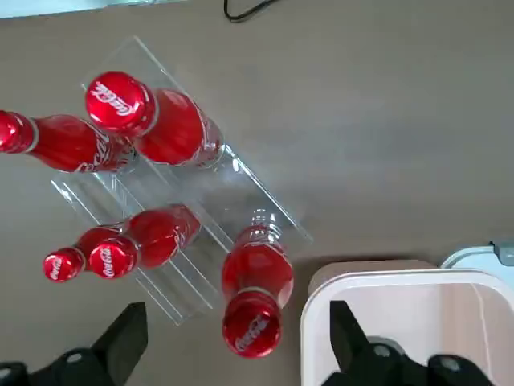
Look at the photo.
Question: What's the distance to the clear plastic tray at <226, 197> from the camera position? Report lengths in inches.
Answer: 18.7

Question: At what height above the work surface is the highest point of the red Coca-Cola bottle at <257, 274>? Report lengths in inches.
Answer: 13.0

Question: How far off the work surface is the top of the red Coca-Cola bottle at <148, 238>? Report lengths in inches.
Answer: 10.6

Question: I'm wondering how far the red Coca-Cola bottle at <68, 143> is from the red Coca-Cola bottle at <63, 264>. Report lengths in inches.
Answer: 4.2

